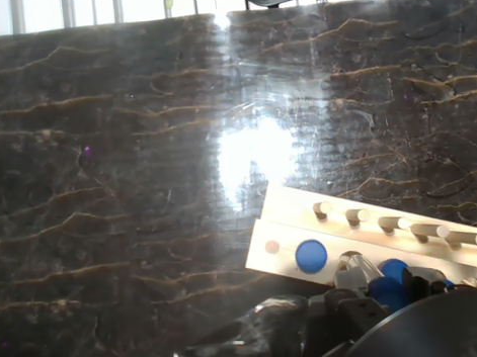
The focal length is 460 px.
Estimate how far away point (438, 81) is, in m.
0.420
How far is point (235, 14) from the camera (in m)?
0.415
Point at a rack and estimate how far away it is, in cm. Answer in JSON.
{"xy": [379, 234], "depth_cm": 39.7}
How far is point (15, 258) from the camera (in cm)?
39.2
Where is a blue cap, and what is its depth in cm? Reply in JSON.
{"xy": [310, 256], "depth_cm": 29.4}
